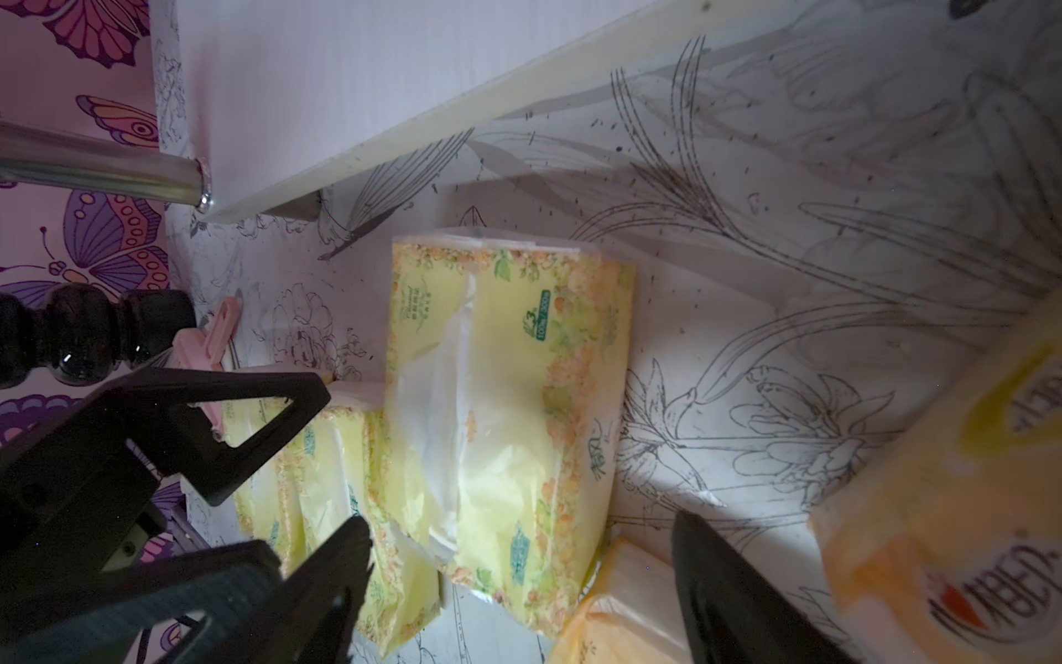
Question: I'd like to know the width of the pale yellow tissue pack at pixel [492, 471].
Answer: Around 9.7 cm across.

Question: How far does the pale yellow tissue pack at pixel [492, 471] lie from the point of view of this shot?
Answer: Depth: 13.1 cm.

